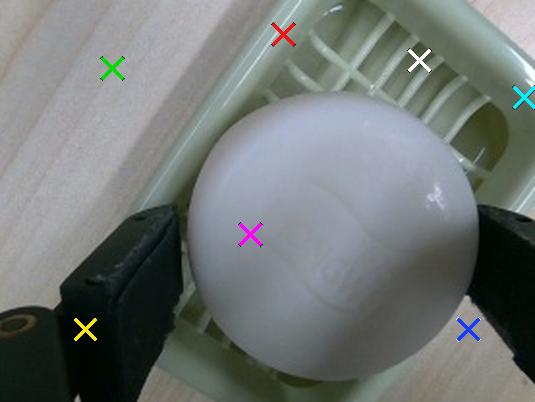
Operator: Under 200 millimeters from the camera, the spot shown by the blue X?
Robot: Yes
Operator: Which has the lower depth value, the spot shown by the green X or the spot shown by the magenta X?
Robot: spot shown by the magenta X
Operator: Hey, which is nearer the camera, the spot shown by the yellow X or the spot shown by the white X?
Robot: spot shown by the yellow X
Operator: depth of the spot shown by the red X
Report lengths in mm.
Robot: 99
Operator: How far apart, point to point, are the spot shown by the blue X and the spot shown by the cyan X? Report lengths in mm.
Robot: 84
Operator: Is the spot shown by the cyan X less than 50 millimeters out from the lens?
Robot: No
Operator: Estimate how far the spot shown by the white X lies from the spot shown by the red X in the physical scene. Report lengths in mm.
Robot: 44
